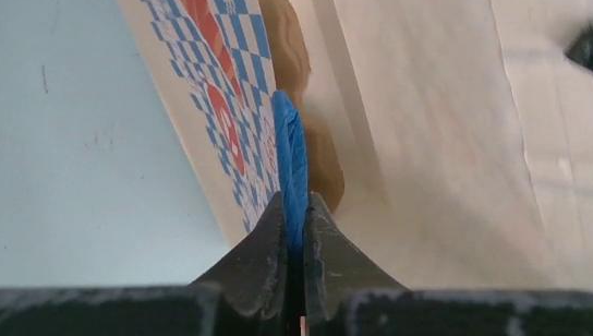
Camera-to-spot at pixel (569, 236) range, in m? No need to be exact.

0.24

Camera-to-spot at pixel (321, 76) range, in m? No need to be exact.

0.34

Camera-to-spot at pixel (28, 114) range, in m? No need to be exact.

0.42

Camera-to-spot at pixel (552, 231) range, in m? No need to be exact.

0.24

Camera-to-spot at pixel (0, 265) range, in m? No need to be exact.

0.42

Camera-to-spot at pixel (339, 278) range, in m? No need to be exact.

0.08

How far into the scene is the spot at pixel (41, 131), counting from the camera, in m? No need to be exact.

0.42

